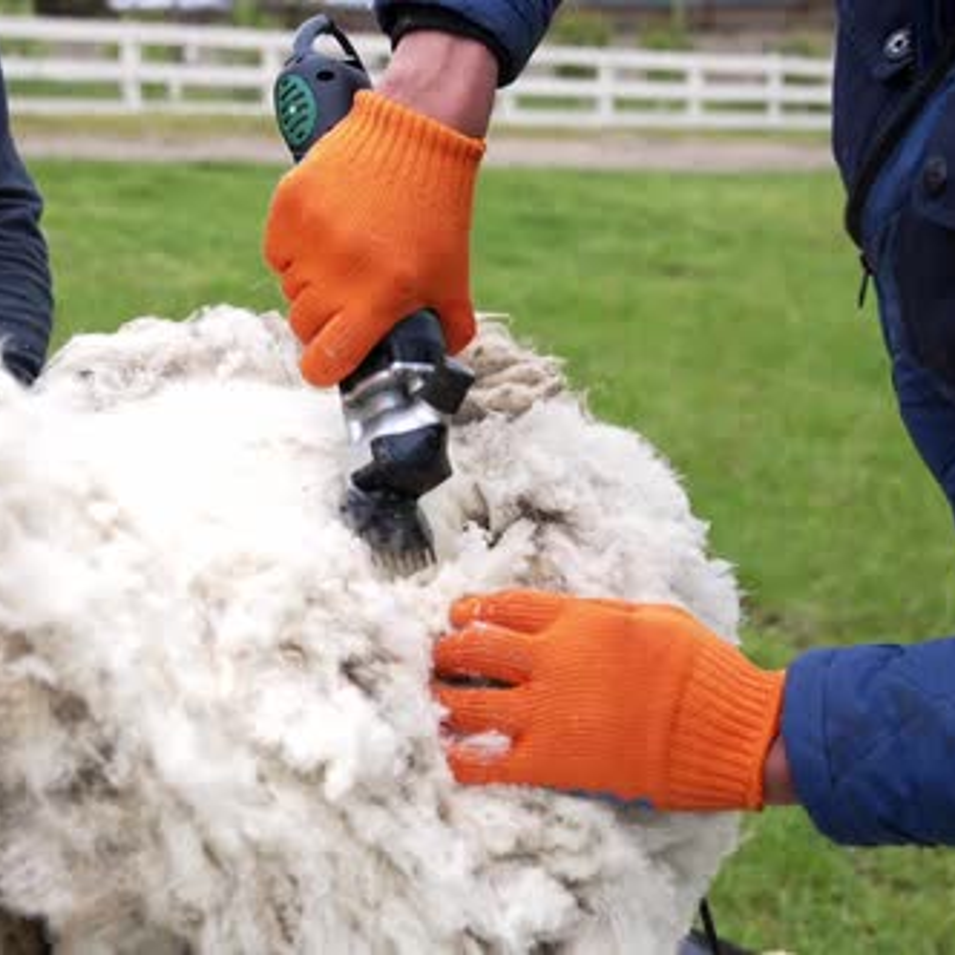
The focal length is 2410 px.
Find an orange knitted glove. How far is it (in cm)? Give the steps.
Location: (608, 700)
Edges: (435, 660), (775, 737)
Size in the image = √((775 - 435)² + (737 - 660)²) = 349 px
Real size ≈ 18.2 cm
Depth = focal length · real size / size in the image = 2410 · 18.2 / 349 = 125.7 cm
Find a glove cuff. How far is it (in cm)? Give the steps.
Location: (723, 732)
Edges: (706, 806), (737, 651)
Size in the image = √((737 - 706)² + (806 - 651)²) = 158 px
Real size ≈ 8.4 cm
Depth = focal length · real size / size in the image = 2410 · 8.4 / 158 = 128.1 cm
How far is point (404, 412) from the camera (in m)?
1.32
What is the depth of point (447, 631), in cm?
127.0
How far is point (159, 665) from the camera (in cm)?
114.3
